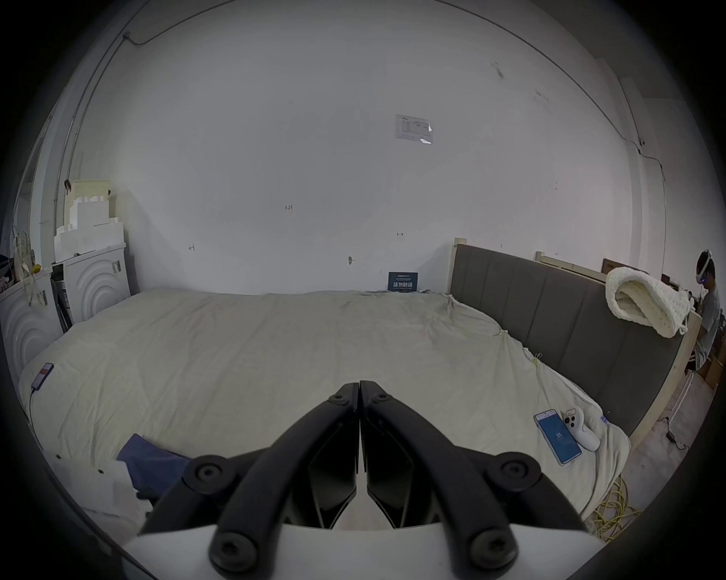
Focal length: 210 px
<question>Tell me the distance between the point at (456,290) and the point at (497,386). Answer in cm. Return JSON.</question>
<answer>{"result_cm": 70.8}</answer>
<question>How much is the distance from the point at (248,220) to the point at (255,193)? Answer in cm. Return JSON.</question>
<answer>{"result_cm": 15.3}</answer>
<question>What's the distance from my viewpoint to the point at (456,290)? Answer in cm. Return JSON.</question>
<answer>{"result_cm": 109.2}</answer>
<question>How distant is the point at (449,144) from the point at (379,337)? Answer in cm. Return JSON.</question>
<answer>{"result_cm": 118.3}</answer>
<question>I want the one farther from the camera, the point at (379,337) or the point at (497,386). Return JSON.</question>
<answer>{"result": "point at (379,337)"}</answer>
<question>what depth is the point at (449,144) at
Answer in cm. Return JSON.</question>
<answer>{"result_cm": 103.2}</answer>
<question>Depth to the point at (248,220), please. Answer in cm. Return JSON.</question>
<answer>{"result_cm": 103.9}</answer>
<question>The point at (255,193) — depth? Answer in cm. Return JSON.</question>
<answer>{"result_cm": 100.2}</answer>
